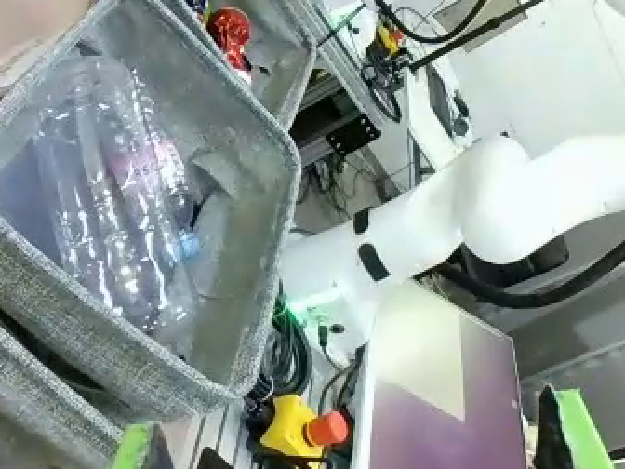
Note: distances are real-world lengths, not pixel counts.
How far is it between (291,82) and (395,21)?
143.0cm

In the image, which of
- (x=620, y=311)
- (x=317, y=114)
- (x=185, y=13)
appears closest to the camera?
(x=185, y=13)

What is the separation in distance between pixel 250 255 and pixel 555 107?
3.357 meters

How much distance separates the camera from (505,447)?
1.114m

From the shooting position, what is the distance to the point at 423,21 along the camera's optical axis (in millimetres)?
2424

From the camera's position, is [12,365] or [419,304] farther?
[419,304]

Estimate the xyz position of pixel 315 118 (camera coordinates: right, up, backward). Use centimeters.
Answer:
(0.8, 37.4, -215.1)

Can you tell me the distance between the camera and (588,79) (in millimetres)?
3380

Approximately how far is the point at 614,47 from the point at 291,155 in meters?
3.229

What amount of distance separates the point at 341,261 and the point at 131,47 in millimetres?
472

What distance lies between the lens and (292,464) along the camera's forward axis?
0.766 metres

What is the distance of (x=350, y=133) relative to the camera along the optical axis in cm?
202.7

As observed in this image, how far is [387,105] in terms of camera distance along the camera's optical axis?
6.418 feet

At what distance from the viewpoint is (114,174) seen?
0.536 meters

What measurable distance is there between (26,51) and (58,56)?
69mm

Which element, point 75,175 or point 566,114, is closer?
point 75,175

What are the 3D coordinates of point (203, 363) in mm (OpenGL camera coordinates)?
(-76, -89, -458)

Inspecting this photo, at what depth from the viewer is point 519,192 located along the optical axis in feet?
2.694

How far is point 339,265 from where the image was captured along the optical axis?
0.928m

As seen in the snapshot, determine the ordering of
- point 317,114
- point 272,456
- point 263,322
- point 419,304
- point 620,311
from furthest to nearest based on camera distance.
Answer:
point 620,311
point 317,114
point 419,304
point 272,456
point 263,322

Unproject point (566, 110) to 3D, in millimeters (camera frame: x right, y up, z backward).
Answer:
(1400, 688, -3509)

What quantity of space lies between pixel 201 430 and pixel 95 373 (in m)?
0.372

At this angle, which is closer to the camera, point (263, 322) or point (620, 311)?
point (263, 322)
